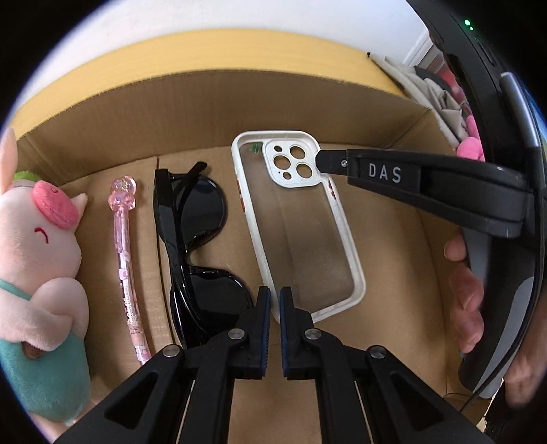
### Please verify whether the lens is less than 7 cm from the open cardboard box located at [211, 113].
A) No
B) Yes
A

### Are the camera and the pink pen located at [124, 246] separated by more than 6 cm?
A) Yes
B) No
A

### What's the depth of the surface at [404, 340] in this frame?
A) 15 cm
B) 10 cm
A

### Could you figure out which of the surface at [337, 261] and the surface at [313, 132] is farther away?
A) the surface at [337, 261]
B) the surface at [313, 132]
B

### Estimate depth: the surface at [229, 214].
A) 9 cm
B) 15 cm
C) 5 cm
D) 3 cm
B

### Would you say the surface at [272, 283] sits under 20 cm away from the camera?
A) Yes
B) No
A

